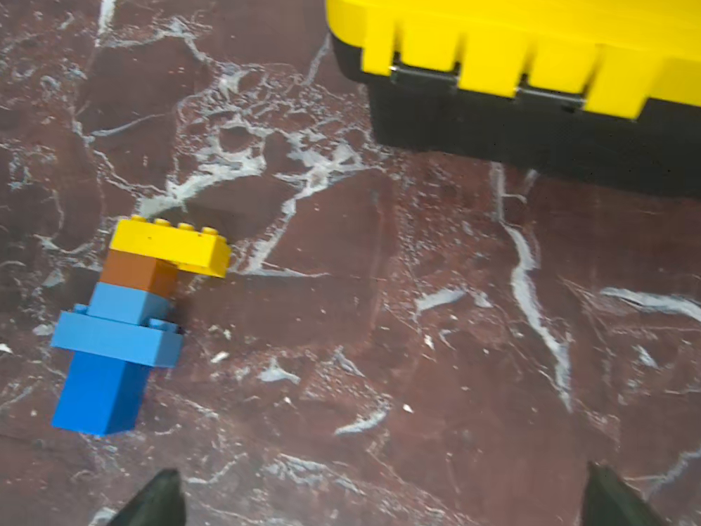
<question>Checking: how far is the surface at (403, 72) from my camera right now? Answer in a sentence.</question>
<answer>I'd say 20.2 cm.</answer>
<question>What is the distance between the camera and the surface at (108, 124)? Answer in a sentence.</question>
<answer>The surface at (108, 124) sits about 35.8 cm away.</answer>
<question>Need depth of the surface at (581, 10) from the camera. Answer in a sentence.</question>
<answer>The depth is 16.9 cm.</answer>
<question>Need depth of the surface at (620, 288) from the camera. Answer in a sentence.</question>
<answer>It's 30.5 cm away.</answer>
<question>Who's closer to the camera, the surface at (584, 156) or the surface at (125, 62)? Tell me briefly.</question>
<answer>Should be the surface at (584, 156).</answer>
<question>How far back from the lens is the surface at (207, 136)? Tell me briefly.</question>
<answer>Depth: 35.0 cm.</answer>
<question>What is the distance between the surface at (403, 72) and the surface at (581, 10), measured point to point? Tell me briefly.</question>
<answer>Looks like 7.4 cm.</answer>
